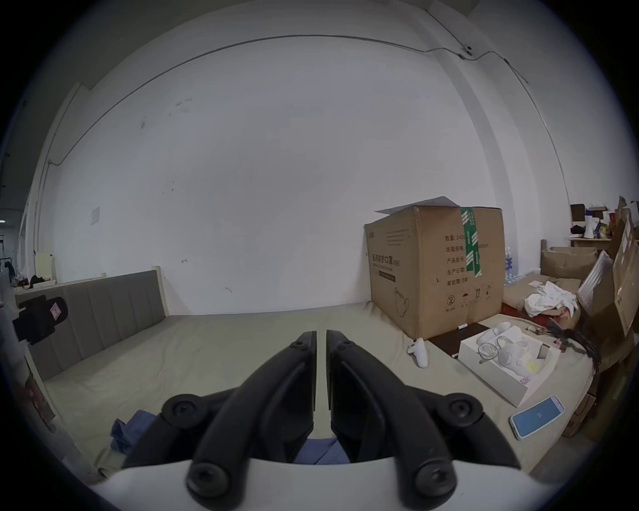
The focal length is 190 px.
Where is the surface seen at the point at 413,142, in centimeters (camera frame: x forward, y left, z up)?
(117.6, -73.2, 88.1)

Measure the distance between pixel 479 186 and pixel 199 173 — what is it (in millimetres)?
2304

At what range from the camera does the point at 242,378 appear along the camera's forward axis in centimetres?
47.0

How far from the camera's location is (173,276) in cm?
110.5

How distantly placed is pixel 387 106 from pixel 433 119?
44.7 centimetres

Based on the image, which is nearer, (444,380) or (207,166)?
(444,380)

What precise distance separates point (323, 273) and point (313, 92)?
1392 millimetres

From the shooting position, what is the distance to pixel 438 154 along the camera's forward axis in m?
1.19

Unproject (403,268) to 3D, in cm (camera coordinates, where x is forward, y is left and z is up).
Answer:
(70.1, -33.5, -5.1)

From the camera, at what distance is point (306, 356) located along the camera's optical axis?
0.08 m

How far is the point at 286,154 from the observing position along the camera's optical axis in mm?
1133

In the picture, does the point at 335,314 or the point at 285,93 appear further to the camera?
the point at 285,93

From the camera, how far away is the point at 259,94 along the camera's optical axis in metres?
1.09

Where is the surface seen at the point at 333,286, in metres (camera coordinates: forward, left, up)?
(1.186, -0.088, -0.196)

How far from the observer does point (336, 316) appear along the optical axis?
3.178ft

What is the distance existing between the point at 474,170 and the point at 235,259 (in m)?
2.09

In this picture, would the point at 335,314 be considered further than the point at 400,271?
Yes

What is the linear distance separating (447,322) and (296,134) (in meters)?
1.39

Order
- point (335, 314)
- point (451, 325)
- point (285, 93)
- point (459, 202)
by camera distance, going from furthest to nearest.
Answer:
point (459, 202) → point (285, 93) → point (335, 314) → point (451, 325)

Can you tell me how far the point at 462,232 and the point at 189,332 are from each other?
1359 mm

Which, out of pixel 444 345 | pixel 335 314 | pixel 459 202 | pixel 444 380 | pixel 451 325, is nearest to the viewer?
pixel 444 380

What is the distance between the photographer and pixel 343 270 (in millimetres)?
1188

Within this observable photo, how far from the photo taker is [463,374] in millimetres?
349
